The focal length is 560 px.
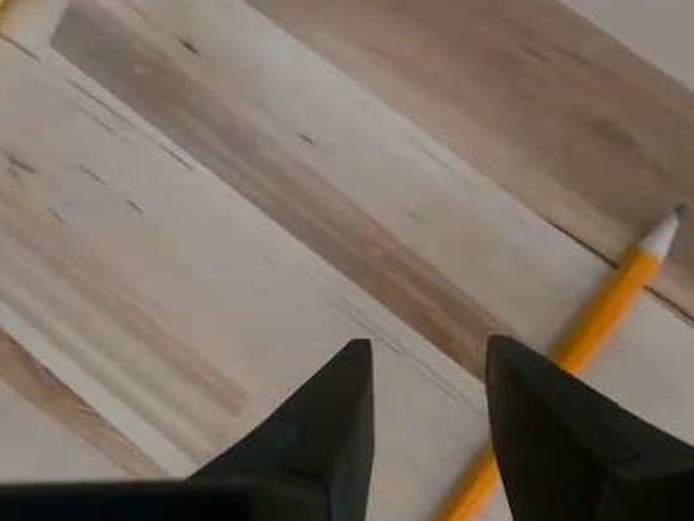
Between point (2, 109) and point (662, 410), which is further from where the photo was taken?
point (2, 109)

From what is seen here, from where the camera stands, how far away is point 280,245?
15.7 centimetres

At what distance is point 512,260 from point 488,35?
5.6 centimetres

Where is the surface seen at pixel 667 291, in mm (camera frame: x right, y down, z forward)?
(77, 7, 130)

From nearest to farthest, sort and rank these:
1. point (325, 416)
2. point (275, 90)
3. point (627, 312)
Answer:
point (325, 416), point (627, 312), point (275, 90)

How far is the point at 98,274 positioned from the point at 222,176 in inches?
2.06

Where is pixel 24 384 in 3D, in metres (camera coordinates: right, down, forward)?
(-0.106, 0.041, 0.189)

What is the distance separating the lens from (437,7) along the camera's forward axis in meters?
0.138

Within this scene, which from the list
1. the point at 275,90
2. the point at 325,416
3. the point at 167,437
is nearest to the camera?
the point at 325,416

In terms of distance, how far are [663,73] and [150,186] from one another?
13.9cm

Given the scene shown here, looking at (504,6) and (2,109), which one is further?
(2,109)

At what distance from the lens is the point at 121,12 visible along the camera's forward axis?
0.162 metres

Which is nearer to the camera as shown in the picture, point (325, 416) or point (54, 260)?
point (325, 416)

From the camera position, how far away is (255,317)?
0.532 feet

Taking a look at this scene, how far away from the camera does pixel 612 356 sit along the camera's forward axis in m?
0.136

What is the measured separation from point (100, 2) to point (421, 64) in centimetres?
9.6

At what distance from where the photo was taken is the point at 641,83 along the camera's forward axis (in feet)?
0.416

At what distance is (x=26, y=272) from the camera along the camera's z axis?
18.3 cm

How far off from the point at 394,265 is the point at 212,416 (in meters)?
0.074

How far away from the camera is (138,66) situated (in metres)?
0.163

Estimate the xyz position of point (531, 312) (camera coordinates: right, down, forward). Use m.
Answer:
(0.047, 0.013, 0.140)

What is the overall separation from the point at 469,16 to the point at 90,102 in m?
0.112

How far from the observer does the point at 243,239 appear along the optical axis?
0.160 metres
